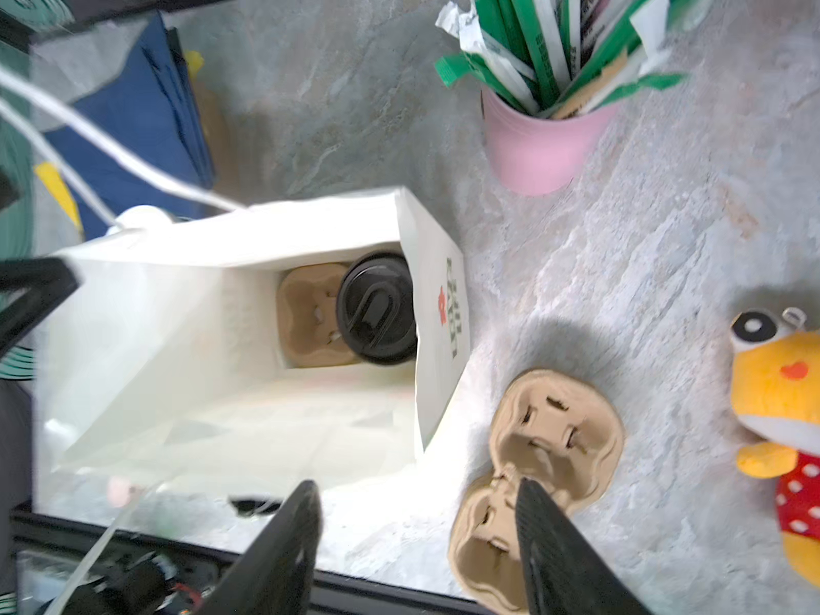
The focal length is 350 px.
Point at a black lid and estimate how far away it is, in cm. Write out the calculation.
Location: (375, 309)
Edges: (370, 255), (379, 364)
Size in pixels = √((379 − 370)² + (364 − 255)²) = 109 px
Actual size ≈ 8.0 cm
Depth = focal length × actual size / size in pixels = 350 × 8.0 / 109 = 25.7 cm
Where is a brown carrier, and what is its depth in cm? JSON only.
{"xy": [306, 314], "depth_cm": 39.9}
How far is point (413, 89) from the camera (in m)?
0.409
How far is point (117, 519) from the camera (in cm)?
50.1
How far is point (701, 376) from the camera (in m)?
0.343
